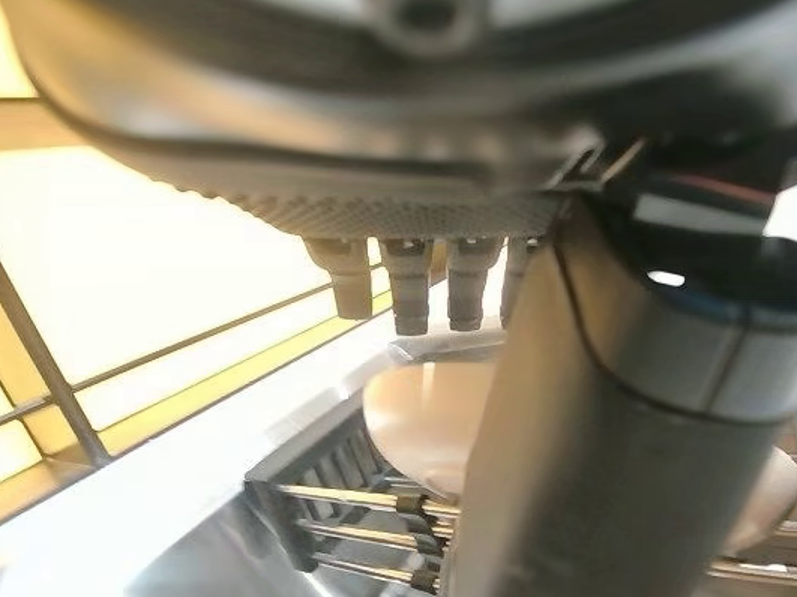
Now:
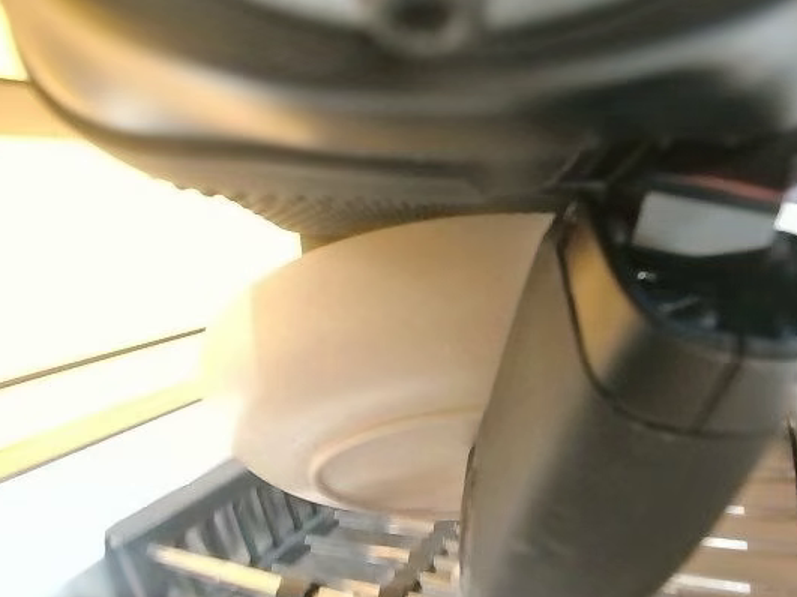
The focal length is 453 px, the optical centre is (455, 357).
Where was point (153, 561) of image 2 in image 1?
[284, 494]
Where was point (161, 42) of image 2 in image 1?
on the gripper
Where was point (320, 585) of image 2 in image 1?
[428, 495]
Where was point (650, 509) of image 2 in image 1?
on the gripper
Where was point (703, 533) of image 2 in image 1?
on the gripper
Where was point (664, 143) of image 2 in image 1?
on the gripper
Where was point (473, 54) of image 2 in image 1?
on the gripper
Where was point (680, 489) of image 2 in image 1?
on the gripper
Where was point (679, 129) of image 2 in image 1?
on the gripper
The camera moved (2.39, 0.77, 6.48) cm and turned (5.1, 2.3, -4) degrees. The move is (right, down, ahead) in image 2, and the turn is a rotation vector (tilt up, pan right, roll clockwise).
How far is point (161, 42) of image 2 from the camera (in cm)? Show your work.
Same point in image 1: it moves with the camera, so can't triangulate
Depth ≈ 4.3 cm
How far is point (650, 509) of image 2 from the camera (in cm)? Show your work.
Same point in image 1: it moves with the camera, so can't triangulate
Depth ≈ 6.3 cm
